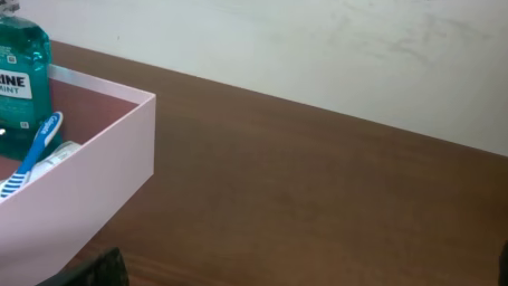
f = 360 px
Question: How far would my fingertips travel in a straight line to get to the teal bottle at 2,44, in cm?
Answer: 33.5cm

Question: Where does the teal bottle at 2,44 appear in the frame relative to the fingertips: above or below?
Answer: Above

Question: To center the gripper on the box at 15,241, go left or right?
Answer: Left

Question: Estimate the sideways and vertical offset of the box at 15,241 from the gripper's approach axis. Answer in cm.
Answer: Left by 17.2cm and down by 7.7cm

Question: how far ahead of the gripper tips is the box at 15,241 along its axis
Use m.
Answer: 0.096m

